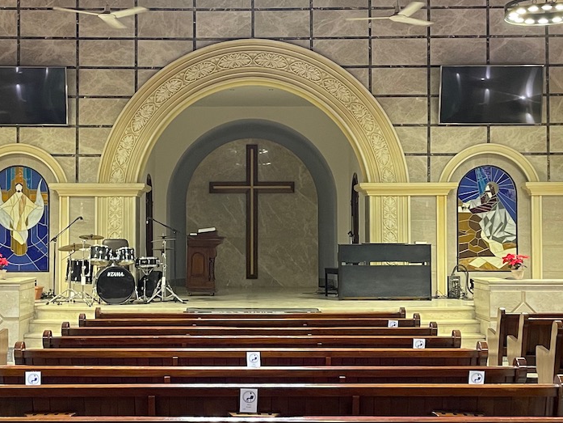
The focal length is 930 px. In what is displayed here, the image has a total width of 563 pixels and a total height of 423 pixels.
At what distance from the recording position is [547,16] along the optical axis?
1158 cm

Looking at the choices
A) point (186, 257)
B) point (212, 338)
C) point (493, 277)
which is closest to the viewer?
point (212, 338)

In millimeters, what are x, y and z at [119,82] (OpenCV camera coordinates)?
(-2410, -1904, 13657)

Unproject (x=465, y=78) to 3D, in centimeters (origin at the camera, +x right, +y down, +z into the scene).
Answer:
(269, -195, 1372)

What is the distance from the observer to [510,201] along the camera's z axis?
13974 millimetres

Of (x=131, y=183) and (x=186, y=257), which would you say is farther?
(x=186, y=257)

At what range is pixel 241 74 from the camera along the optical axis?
1383 centimetres

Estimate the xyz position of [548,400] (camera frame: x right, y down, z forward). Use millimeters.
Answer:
(1038, 736, 3654)

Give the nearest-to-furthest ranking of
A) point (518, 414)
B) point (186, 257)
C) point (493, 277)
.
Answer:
point (518, 414) < point (493, 277) < point (186, 257)

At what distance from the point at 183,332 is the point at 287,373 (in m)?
2.48

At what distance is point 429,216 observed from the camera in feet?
45.2

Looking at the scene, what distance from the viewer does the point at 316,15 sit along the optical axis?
1383 centimetres

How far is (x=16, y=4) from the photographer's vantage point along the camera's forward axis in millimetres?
13595

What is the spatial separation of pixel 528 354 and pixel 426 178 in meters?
7.16

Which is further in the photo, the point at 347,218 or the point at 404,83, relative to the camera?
the point at 347,218

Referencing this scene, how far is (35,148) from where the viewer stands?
13.6 m

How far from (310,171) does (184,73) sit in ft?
16.9

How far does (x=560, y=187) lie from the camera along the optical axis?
45.2ft

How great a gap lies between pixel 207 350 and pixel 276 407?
158cm

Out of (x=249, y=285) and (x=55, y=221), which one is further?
(x=249, y=285)

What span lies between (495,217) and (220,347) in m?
9.01

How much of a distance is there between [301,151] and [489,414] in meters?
14.4

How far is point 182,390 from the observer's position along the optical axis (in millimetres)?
3543
